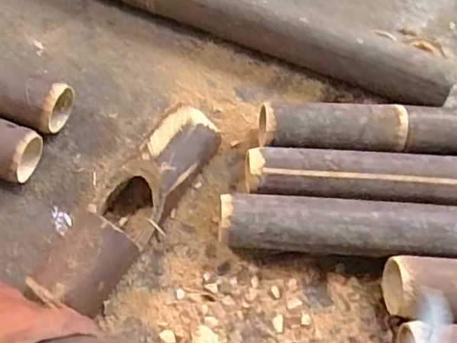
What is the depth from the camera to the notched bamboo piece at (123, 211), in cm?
62.8
